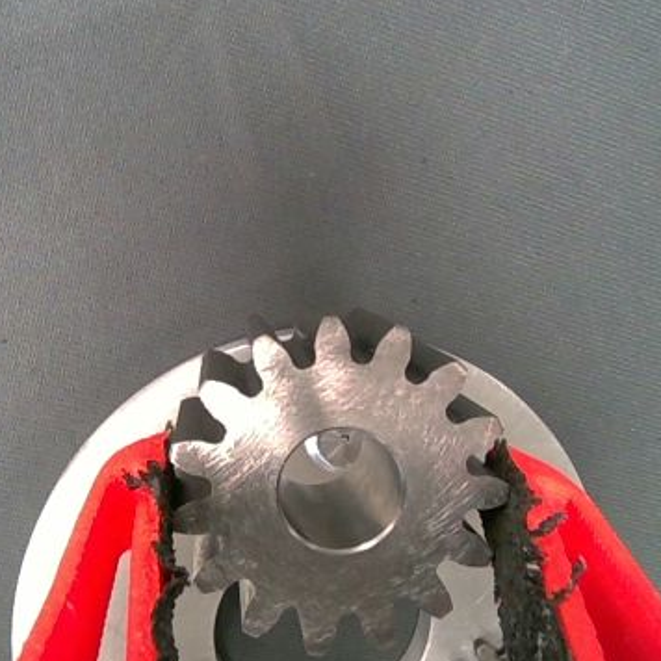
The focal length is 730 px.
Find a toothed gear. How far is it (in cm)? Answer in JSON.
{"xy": [322, 401], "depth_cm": 8.7}
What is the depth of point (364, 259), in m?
0.167
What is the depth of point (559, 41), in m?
0.168
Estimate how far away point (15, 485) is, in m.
0.162
